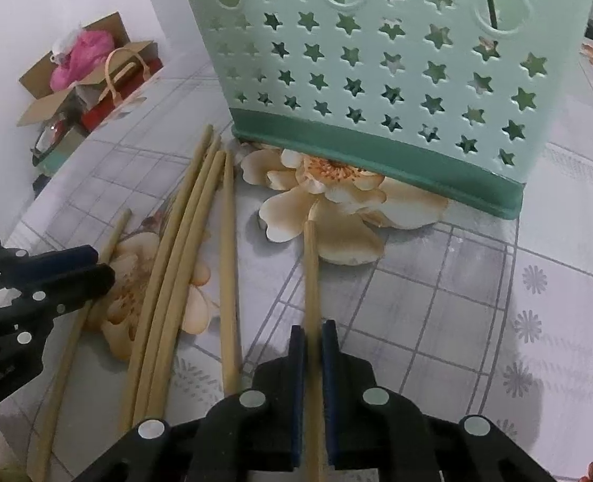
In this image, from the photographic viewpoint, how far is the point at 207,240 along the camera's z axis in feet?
0.554

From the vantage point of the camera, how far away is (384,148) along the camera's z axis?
0.524 ft

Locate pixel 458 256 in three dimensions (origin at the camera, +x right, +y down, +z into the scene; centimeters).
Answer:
(7.5, 0.7, 13.8)

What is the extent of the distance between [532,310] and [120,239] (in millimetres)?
227

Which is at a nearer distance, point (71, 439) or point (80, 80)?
point (71, 439)

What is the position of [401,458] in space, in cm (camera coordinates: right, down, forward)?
(2.1, 4.4, 5.4)

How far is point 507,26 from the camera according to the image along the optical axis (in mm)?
77

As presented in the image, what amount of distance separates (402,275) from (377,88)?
8.5 cm

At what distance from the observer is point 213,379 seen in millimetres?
127

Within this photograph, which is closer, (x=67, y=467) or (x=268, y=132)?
(x=67, y=467)

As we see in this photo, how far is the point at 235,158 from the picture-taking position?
20.2 cm

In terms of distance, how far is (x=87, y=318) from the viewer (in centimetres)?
15.5

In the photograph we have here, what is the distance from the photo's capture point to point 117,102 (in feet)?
2.961

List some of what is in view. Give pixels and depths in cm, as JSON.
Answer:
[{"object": "single chopstick", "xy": [311, 266], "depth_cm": 14.7}]

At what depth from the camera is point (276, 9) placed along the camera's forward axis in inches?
4.74

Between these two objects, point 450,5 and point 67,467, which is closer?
point 450,5

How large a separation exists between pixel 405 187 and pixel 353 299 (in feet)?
0.225

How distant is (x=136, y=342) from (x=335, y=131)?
14.7cm
